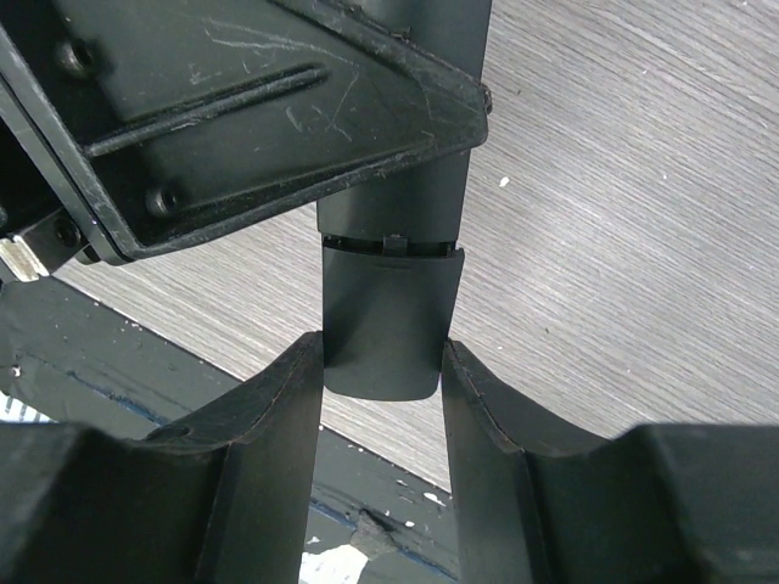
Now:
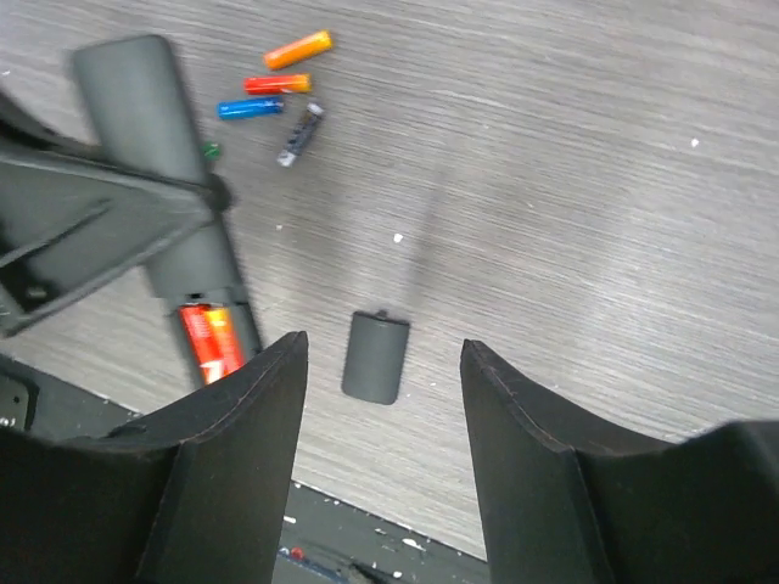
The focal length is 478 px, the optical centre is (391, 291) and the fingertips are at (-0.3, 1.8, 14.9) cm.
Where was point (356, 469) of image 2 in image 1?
[390, 419]
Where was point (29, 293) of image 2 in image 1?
[150, 205]
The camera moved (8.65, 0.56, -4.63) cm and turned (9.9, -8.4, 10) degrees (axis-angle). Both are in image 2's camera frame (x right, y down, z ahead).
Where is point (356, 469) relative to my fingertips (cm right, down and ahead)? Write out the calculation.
Match in image 1: (390, 419)
Lens distortion: small
Without the rotation = (390, 419) rotated by (-9.9, 8.4, -10) degrees = (494, 507)
Shift in x = 494 - 356 = 138 px
Pixels from centre = 494 - 391 = 103 px
Depth = (focal length * move right - pixels from centre * move ahead) / shift = (478 * 8.65 - 103 * (-4.63)) / 138 = (4134.7 - (-476.89)) / 138 = 4611.59 / 138 = 33.4 cm
Right of the camera = (x - centre x) * depth / focal length = (356 - 391) * 33.4 / 478 = -2.4 cm
Down from the camera = (y - centre y) * depth / focal length = (469 - 291) * 33.4 / 478 = 12.4 cm
Offset = (right, down, depth) - fingertips = (-2.4, 12.4, 33.4) - (-0.3, 1.8, 14.9) = (-2.1, 10.6, 18.5) cm
Between the fingers? no
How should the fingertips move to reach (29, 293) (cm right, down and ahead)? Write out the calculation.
Match in image 1: (150, 205)
Lens distortion: small
Without the rotation = (150, 205) rotated by (-9.9, 8.4, -10) degrees = (230, 325)
Shift in x = 230 - 29 = 201 px
Pixels from centre = 230 - 391 = -161 px
Depth = (focal length * move right - pixels from centre * move ahead) / shift = (478 * 8.65 - (-161) * (-4.63)) / 201 = (4134.7 - 745.43) / 201 = 3389.27 / 201 = 16.9 cm
Right of the camera ~ -13.0 cm
Down from the camera ~ 0.1 cm
Offset = (right, down, depth) - fingertips = (-13.0, 0.1, 16.9) - (-0.3, 1.8, 14.9) = (-12.7, -1.7, 2.0) cm
Between the fingers? no
